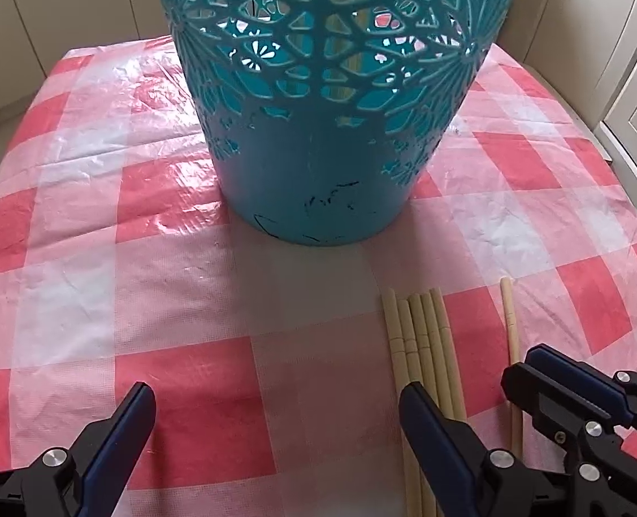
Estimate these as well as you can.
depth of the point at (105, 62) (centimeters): 23.6
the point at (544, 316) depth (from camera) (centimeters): 15.0
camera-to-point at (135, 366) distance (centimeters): 11.7
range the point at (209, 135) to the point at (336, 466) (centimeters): 13.1
